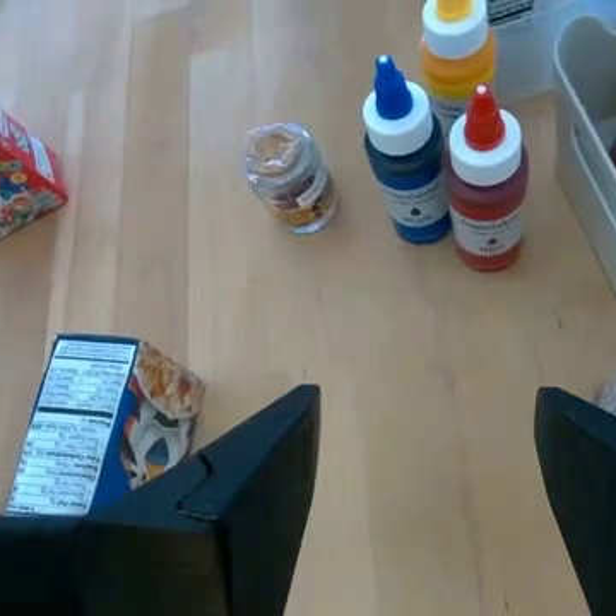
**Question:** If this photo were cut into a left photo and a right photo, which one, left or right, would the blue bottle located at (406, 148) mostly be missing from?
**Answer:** left

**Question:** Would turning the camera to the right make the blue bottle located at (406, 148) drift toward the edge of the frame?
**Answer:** no

